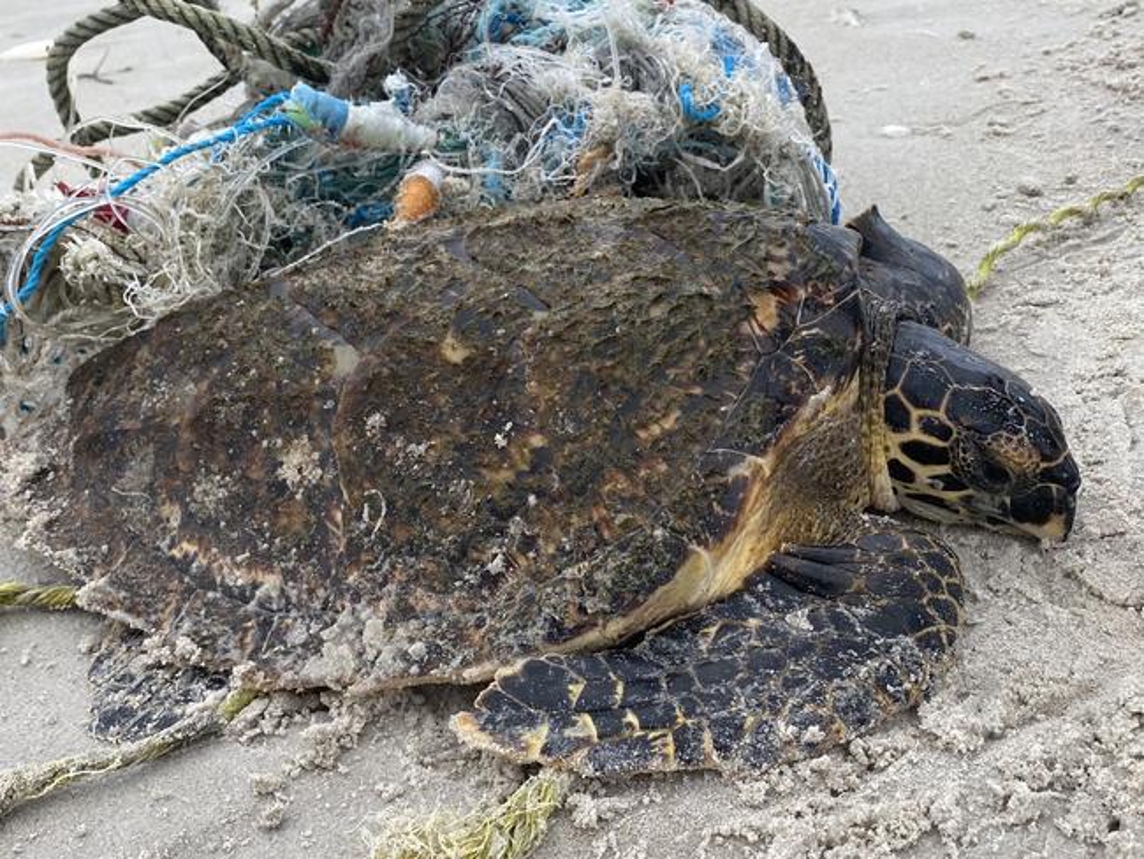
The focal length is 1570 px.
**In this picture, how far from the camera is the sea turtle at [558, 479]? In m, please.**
0.70 meters

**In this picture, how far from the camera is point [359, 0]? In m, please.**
0.83 meters

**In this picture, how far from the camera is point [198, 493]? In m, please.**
0.75 meters

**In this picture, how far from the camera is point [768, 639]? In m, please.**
0.68 meters

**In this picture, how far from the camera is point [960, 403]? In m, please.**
0.74 meters

